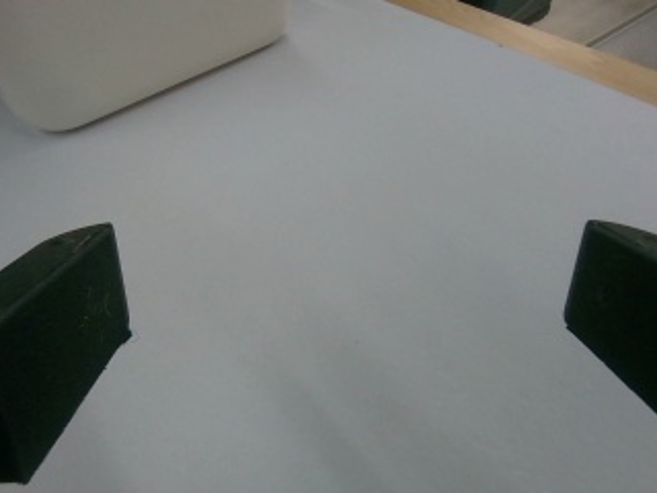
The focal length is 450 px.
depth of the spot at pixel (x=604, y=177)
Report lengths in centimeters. about 29.1 centimetres
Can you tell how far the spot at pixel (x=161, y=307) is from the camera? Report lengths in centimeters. about 22.5 centimetres
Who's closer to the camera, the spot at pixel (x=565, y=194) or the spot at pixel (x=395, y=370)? the spot at pixel (x=395, y=370)
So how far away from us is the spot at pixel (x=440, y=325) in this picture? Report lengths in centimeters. about 21.9 centimetres
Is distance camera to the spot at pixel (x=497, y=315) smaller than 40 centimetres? yes
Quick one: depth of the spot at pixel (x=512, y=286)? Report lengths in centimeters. about 23.4 centimetres
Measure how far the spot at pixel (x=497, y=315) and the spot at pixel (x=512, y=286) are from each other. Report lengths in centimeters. about 2.1 centimetres
